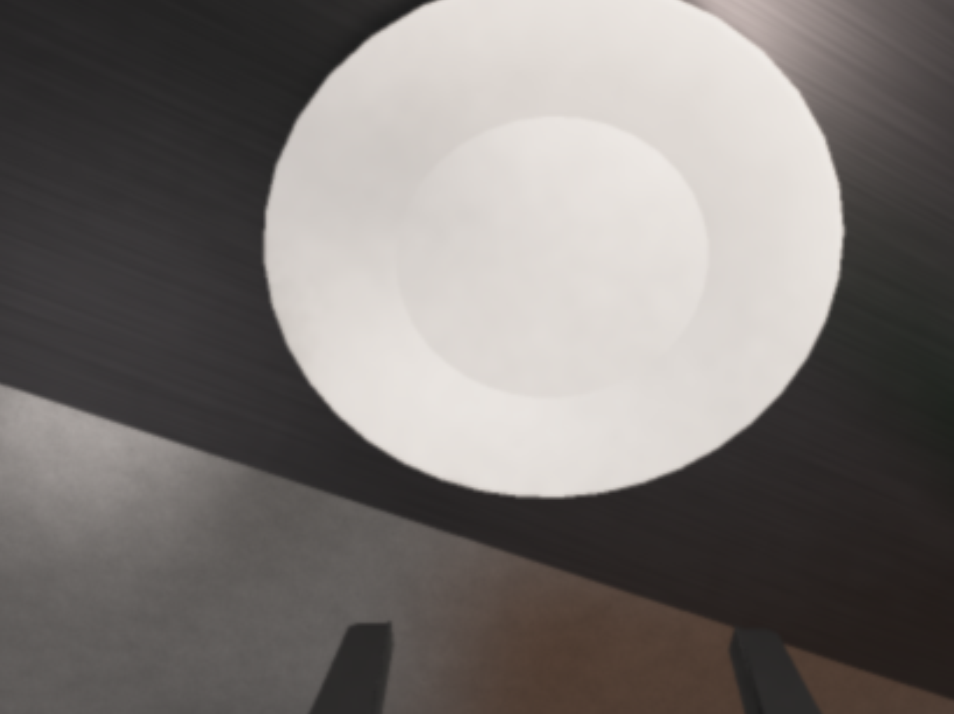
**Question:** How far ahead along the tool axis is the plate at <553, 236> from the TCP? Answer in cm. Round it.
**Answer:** Ignoring sideways offset, the plate at <553, 236> is ahead of the fingertips along the gripper's pointing direction by 18 centimeters.

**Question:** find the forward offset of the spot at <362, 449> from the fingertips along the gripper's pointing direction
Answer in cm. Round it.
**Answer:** In the pointing direction, the distance still to close between the jaws and the spot at <362, 449> is 18 centimeters.

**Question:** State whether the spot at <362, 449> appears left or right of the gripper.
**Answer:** Relative to the end effector, the spot at <362, 449> falls on the left.

